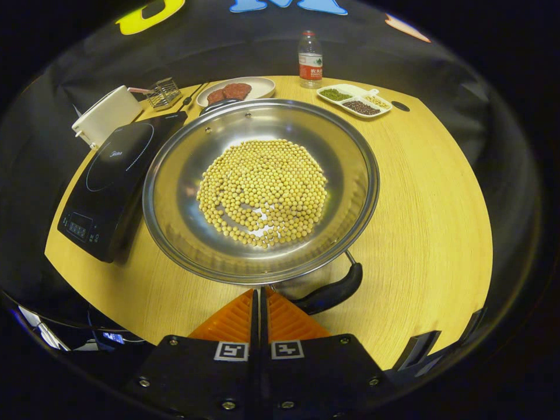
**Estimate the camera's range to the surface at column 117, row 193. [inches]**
I'd say 8.0 in.

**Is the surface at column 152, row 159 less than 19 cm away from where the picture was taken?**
nope

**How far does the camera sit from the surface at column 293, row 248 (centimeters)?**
19.1 cm.

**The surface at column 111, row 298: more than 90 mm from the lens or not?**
yep

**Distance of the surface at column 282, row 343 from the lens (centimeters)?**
The surface at column 282, row 343 sits about 6.4 cm away.

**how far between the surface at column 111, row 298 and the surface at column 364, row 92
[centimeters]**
I'd say 75.1 cm.

